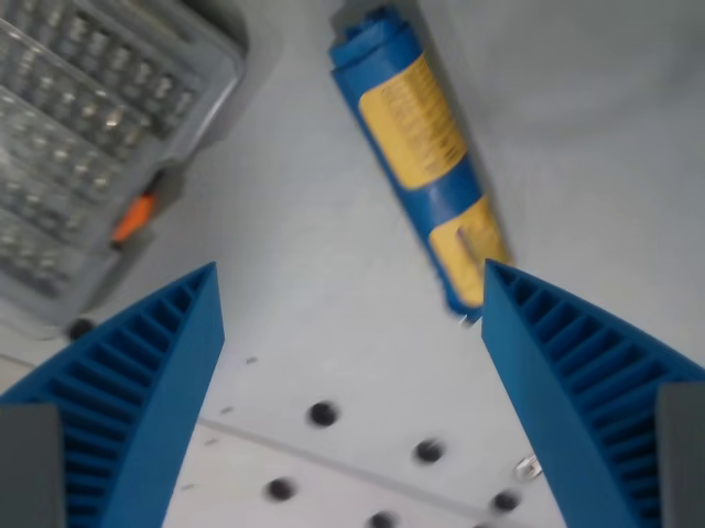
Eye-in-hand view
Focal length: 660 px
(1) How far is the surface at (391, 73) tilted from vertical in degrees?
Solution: 85°.
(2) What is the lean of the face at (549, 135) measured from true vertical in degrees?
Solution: 90°.
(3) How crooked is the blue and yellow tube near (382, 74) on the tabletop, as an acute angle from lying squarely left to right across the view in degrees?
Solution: 63°.
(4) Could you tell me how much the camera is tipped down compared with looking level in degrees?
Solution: 65°.
